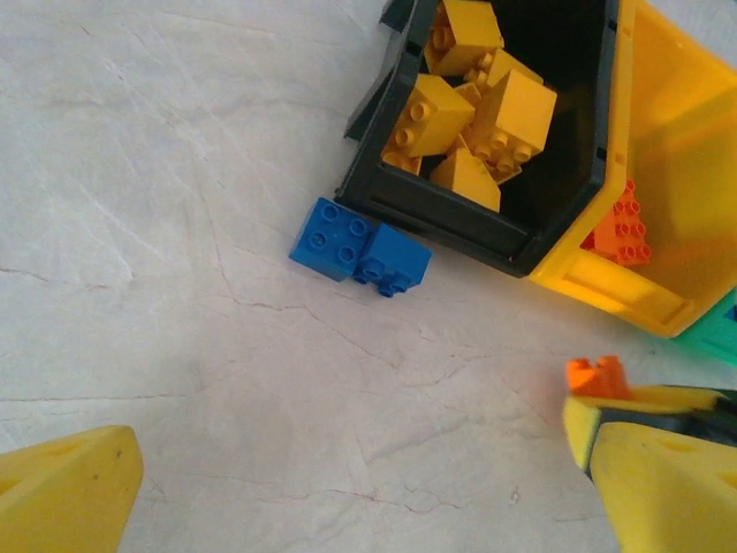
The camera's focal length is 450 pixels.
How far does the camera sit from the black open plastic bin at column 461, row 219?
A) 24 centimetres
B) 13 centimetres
A)
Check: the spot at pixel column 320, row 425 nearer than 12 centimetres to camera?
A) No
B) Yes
A)
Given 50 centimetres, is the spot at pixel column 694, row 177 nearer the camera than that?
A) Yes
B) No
A)
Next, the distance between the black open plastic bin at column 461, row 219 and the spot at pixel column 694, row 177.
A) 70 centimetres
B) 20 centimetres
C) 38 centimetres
B)
